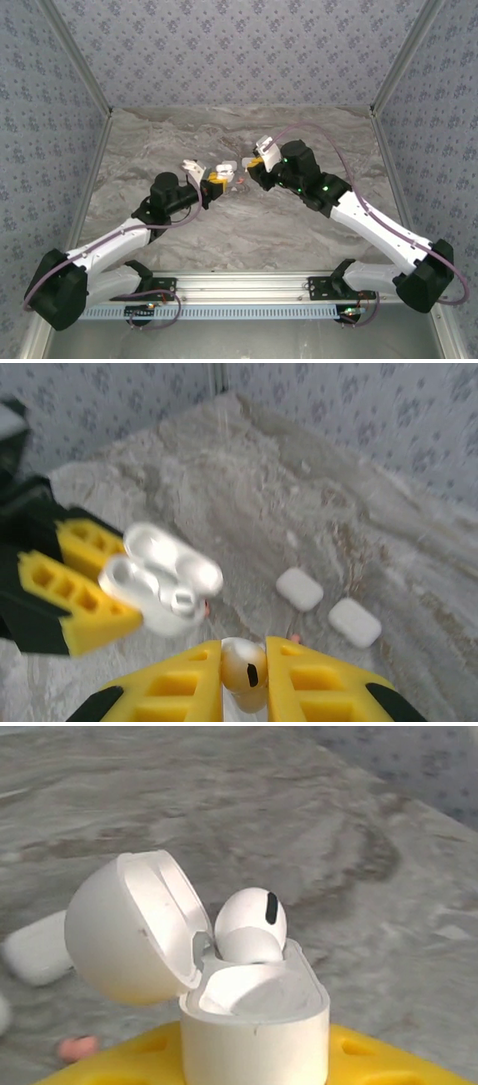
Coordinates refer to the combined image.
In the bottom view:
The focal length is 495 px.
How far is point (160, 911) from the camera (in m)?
0.081
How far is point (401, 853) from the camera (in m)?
0.561
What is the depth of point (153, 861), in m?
0.090
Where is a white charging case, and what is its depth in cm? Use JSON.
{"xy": [256, 1052], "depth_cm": 6.5}
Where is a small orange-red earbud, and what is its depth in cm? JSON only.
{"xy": [74, 1046], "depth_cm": 28.5}
